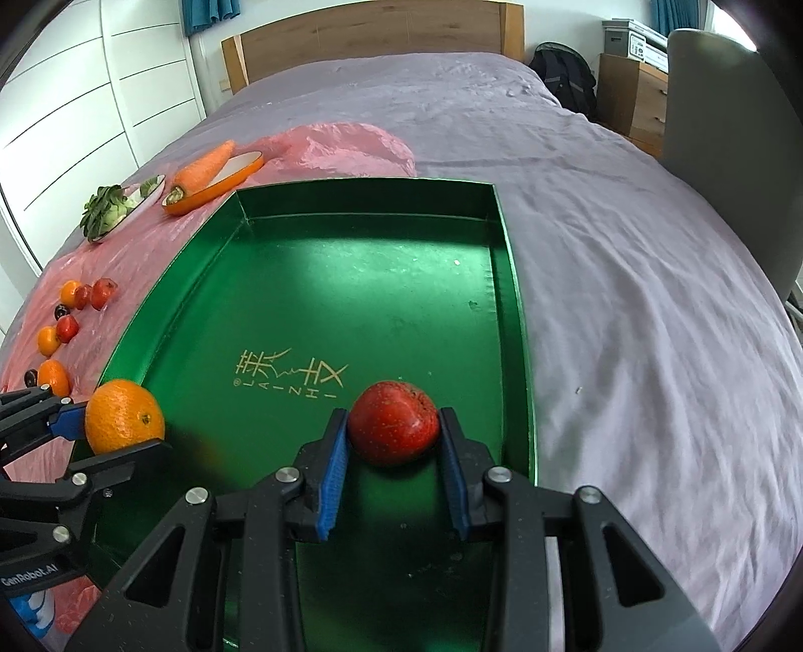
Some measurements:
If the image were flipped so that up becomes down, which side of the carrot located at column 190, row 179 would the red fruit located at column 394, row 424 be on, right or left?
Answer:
right
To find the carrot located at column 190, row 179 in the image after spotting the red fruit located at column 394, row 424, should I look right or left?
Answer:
left
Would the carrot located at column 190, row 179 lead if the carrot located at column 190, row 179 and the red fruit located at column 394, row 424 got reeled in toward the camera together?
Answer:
no
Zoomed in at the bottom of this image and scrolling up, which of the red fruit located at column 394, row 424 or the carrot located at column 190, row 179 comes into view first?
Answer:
the red fruit
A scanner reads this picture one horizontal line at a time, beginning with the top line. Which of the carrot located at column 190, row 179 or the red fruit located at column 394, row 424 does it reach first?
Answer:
the carrot
